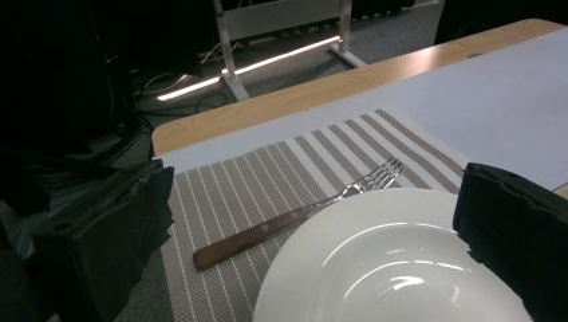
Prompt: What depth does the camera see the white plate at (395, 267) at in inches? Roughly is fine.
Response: 8 inches or so.

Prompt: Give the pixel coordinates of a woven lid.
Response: This image doesn't seem to have a woven lid in it.

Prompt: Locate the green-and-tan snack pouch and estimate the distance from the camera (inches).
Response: I can't answer that: there isn't a green-and-tan snack pouch in the photo.

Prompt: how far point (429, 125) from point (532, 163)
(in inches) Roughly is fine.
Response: Estimated: 4 inches.

